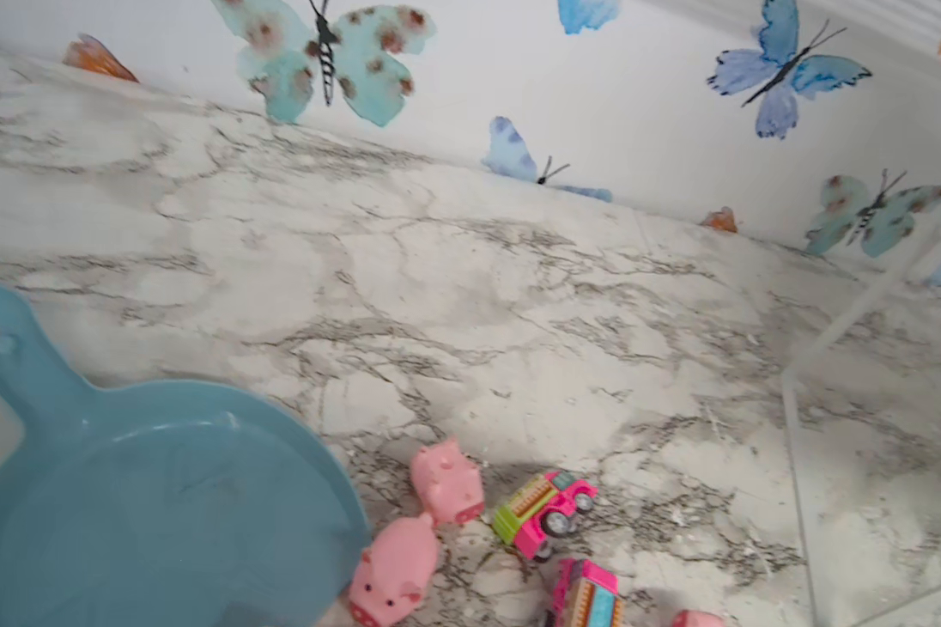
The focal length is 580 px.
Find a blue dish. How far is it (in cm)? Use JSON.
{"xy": [134, 533], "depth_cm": 24.4}
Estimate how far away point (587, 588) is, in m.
0.268
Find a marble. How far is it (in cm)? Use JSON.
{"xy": [471, 317], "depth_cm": 39.3}
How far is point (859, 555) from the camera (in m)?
0.380
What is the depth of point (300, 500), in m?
0.277
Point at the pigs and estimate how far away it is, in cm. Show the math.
Position in the image: (391, 575)
Opposite edges: (362, 555), (429, 584)
Size in the image = sqrt((429 - 362)^2 + (584 - 555)^2) = 73 px
True size: about 3.2 cm
Depth = focal length * true size / size in the image = 580 * 3.2 / 73 = 25.4 cm
